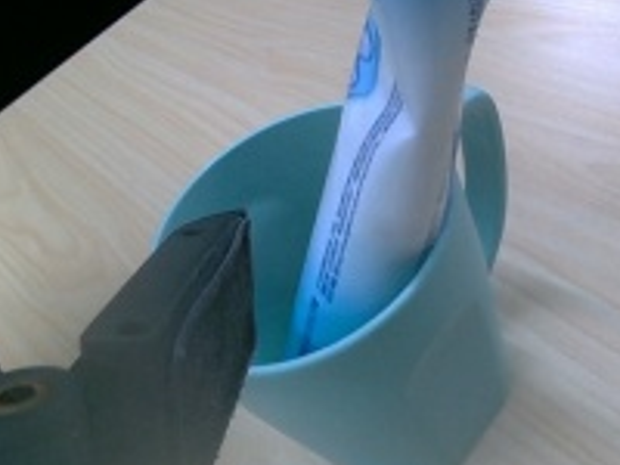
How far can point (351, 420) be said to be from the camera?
6.75 inches

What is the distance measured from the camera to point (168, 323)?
0.240 feet

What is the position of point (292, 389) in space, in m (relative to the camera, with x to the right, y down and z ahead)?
(-0.003, 0.035, 0.156)

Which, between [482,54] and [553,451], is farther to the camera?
[482,54]

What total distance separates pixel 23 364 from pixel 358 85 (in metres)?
0.263

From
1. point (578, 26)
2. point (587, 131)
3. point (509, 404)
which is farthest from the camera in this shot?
point (578, 26)

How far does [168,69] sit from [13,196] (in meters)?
0.127

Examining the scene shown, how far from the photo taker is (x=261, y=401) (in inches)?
6.57

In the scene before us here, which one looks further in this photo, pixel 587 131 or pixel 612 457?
pixel 587 131

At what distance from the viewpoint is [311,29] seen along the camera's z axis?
43.0 centimetres

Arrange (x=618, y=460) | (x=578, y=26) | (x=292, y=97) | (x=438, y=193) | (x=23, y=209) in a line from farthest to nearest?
(x=23, y=209)
(x=292, y=97)
(x=578, y=26)
(x=618, y=460)
(x=438, y=193)

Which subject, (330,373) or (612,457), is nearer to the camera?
(330,373)

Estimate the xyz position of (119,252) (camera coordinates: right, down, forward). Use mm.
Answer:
(-97, 10, 367)

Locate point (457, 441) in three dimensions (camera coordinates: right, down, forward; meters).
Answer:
(0.046, 0.065, 0.208)

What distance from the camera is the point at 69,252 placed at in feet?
1.260

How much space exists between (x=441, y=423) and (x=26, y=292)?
0.860 feet

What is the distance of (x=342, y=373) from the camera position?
15.2 centimetres

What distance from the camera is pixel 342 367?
14.9 centimetres

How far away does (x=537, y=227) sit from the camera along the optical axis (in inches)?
10.41

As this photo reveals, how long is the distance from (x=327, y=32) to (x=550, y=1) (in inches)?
5.46

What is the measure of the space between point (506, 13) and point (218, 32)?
208 millimetres

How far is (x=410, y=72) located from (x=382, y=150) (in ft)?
0.066

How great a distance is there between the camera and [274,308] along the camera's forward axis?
227 millimetres
